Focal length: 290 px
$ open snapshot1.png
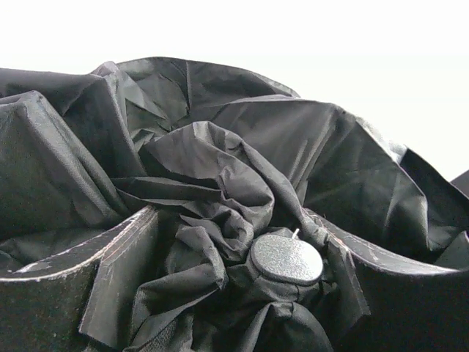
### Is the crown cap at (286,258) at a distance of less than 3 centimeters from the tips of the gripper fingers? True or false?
false

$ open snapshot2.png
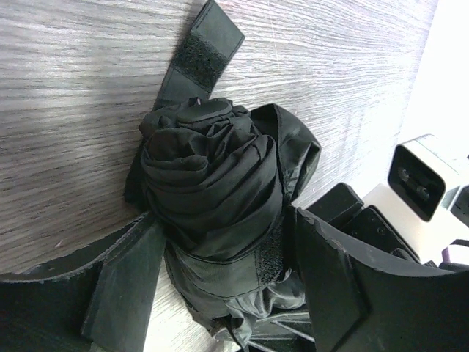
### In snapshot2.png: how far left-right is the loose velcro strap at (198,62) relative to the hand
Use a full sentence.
Relative to the jaws, the side-to-side position of the loose velcro strap at (198,62) is 1.5 centimeters left.

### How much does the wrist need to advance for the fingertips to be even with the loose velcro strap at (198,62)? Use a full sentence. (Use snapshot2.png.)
Along the tool axis, the loose velcro strap at (198,62) sits beyond the tool tip by 5.4 centimeters.

